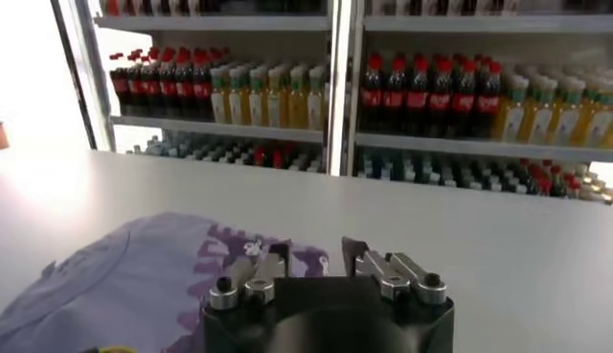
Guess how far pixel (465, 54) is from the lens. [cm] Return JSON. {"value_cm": 118.9}
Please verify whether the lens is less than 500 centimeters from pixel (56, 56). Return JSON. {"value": true}
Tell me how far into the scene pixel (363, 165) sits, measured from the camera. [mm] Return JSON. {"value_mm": 1213}
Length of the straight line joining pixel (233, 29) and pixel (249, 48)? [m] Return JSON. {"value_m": 0.309}
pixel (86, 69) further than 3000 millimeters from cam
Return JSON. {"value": false}
